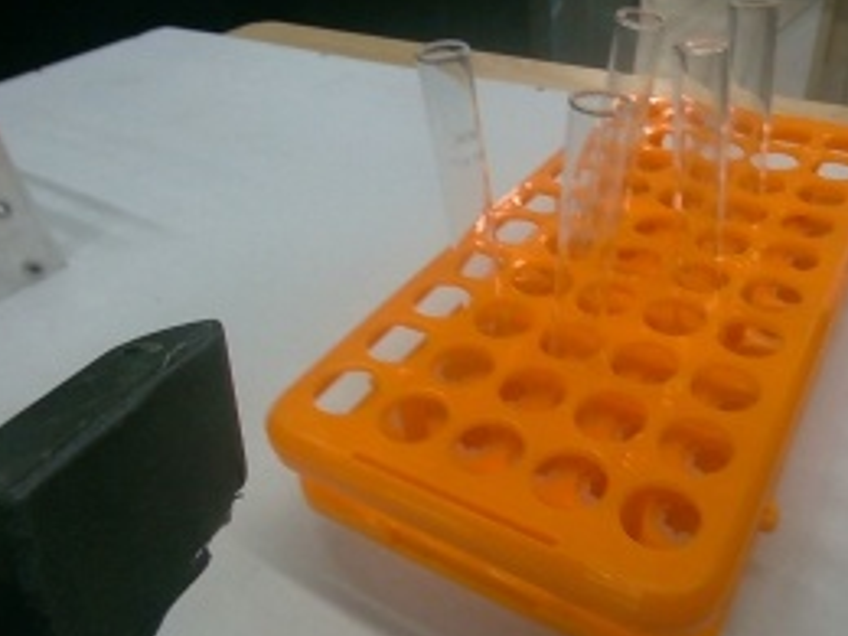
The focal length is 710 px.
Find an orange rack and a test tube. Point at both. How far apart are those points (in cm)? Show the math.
Orange rack: pixel (536, 428), depth ≈ 17.7 cm
Test tube: pixel (445, 57), depth ≈ 19.4 cm
Offset across the image ≈ 10.3 cm
Depth offset = 19.4 - 17.7 = 1.7 cm
Straight-line distance = √(offset across the image² + depth offset²) = √(10.3² + 1.7²) = 10.4 cm
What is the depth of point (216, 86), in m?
0.522
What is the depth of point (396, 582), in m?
0.201
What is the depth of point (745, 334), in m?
0.205
